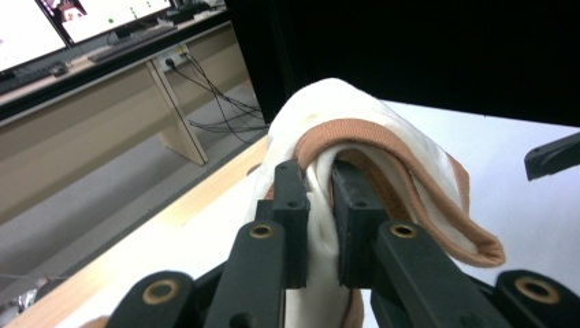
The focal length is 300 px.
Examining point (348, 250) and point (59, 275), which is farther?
point (59, 275)

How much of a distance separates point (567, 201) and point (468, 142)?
132 millimetres

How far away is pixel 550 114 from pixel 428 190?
0.97m

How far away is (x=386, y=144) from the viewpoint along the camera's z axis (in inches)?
3.73

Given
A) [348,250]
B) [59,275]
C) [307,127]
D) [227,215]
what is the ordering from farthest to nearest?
[59,275], [227,215], [307,127], [348,250]

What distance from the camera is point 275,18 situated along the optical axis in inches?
49.97

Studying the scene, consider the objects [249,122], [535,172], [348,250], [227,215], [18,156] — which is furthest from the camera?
[249,122]

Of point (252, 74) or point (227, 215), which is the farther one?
point (252, 74)

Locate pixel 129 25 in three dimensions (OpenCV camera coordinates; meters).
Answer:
(-0.915, -0.797, 1.682)

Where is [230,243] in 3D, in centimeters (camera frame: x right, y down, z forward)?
(-7.4, 10.1, 37.5)

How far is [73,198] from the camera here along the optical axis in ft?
6.42

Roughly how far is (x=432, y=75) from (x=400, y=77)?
4.82 inches

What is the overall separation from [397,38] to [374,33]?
0.308 ft

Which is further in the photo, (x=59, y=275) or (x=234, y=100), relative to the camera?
(x=234, y=100)

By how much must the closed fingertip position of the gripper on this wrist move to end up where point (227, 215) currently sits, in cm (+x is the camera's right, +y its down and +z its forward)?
(-9.7, 6.4, 30.7)

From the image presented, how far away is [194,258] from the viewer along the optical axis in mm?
370

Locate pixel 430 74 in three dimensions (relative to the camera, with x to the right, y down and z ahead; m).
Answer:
(0.467, -0.299, 0.979)

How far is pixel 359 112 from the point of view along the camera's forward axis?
0.340 ft

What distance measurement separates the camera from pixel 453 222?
0.10 m

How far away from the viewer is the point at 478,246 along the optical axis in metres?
0.10

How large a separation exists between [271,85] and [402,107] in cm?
107.8

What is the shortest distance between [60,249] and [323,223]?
196.5cm

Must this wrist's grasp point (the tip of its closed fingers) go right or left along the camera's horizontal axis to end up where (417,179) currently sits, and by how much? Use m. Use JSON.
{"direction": "right", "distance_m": 0.033}

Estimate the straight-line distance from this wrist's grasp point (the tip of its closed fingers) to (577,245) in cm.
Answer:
29.9

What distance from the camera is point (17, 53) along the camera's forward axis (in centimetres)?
141.0

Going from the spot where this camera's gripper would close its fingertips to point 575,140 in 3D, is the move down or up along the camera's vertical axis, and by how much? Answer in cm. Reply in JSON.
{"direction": "up", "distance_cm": 2.4}

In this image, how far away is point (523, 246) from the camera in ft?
0.91
